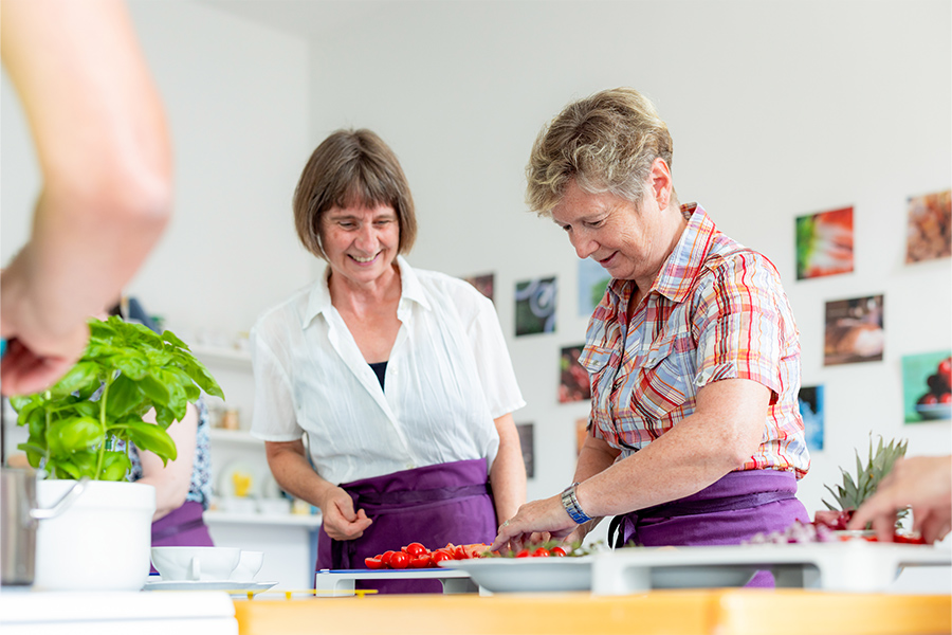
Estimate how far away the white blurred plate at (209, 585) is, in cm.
125.6
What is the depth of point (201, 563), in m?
1.305
